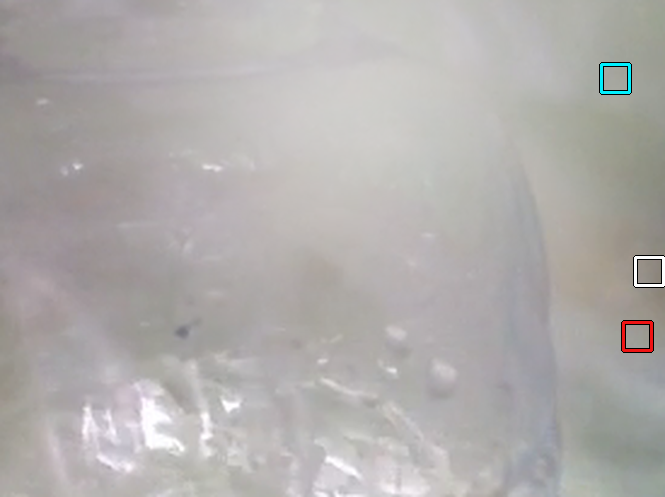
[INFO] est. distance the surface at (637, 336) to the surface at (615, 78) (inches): 1.4
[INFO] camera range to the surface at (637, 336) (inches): 5.3
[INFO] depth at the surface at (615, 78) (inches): 4.9
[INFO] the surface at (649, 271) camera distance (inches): 5.2
